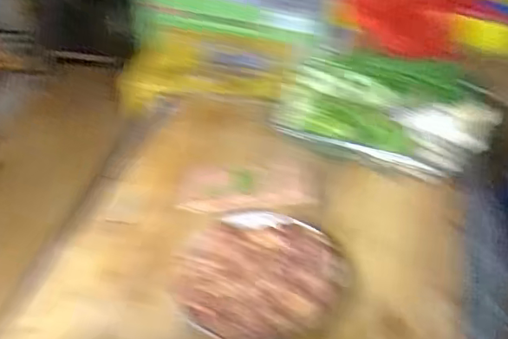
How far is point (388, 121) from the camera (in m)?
0.762
